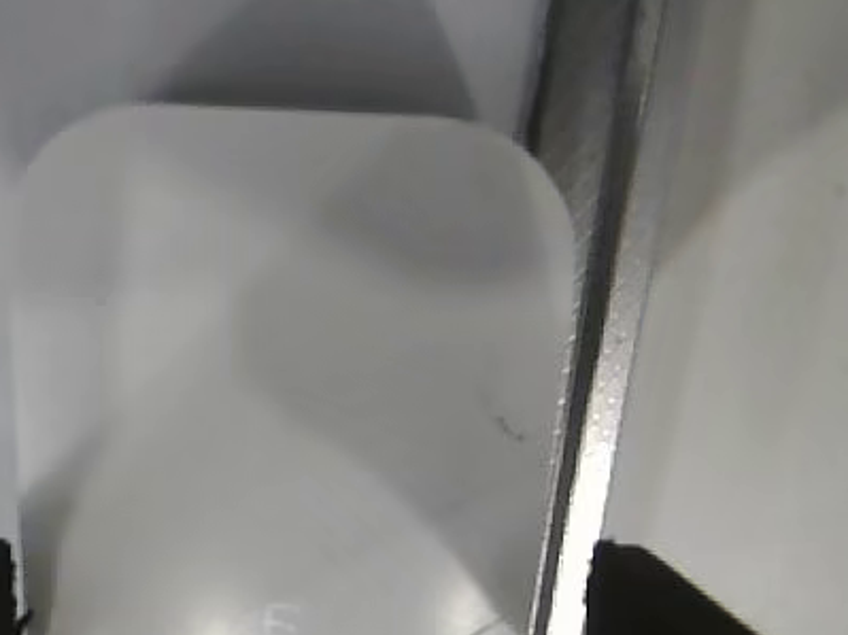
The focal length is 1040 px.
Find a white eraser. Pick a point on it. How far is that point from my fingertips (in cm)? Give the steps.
Where the fingertips would meet: at (294, 617), depth ≈ 12.1 cm
White eraser: at (290, 525), depth ≈ 12.3 cm
Forward = object depth − fingertip depth = 12.3 − 12.1 = 0.2 cm
Right of the fingertips ≈ -0.1 cm
Down from the fingertips ≈ -1.0 cm
Straight-line distance = √(forward² + right² + down²) = √(0.2² + (-0.1)² + (-1.0)²) = 1.0 cm
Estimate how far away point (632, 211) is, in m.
0.140
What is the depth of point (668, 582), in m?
0.106
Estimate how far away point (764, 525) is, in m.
0.170
